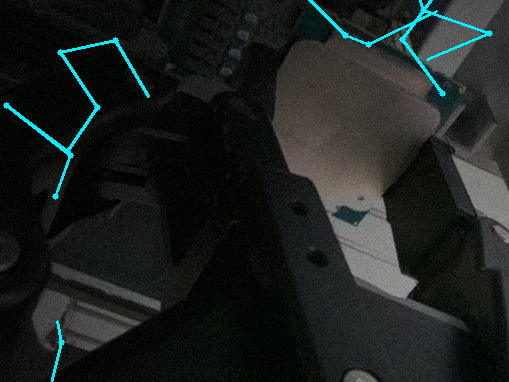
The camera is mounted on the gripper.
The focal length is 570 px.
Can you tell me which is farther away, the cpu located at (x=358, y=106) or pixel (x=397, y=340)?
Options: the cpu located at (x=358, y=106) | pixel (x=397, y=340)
the cpu located at (x=358, y=106)
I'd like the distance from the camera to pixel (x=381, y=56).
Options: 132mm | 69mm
132mm
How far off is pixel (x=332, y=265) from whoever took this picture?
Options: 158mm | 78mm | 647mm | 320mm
78mm
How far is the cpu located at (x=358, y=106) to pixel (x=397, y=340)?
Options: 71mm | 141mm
71mm
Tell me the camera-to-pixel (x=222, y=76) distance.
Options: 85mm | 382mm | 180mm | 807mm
382mm
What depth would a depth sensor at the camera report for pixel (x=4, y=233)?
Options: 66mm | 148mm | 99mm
66mm
